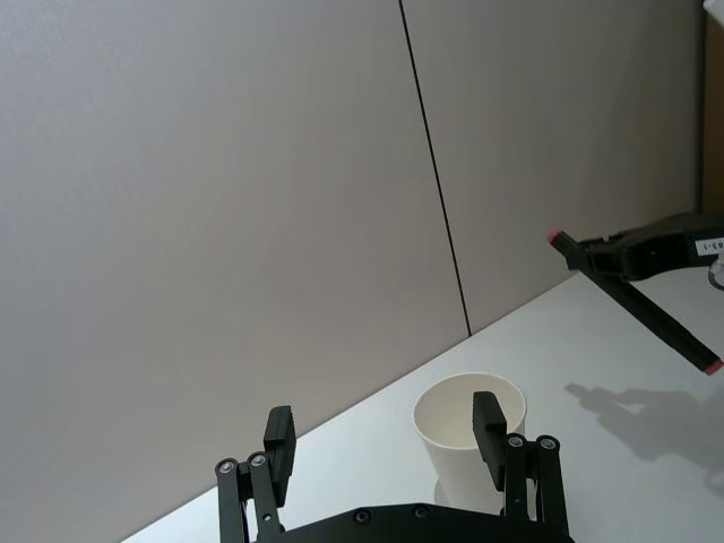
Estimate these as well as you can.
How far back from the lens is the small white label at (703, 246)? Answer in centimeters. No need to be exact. ~27 cm
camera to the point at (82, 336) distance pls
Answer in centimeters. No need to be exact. ~40 cm
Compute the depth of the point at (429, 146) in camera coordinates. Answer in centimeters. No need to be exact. ~55 cm
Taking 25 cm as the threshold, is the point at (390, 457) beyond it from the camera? Yes
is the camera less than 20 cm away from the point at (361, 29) No
